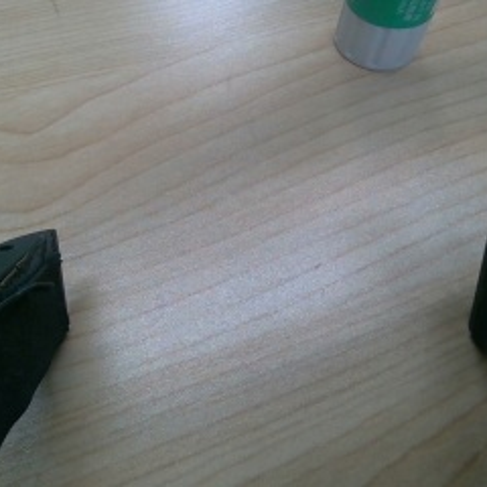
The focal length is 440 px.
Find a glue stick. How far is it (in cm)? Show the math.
Location: (382, 25)
Opposite edges: (335, 35), (423, 35)
Size in the image = 423 - 335 = 88 px
Real size ~ 2.4 cm
Depth = focal length * real size / size in the image = 440 * 2.4 / 88 = 12.0 cm
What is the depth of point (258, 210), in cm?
11.0
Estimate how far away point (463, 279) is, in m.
0.10
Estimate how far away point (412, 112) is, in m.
0.12
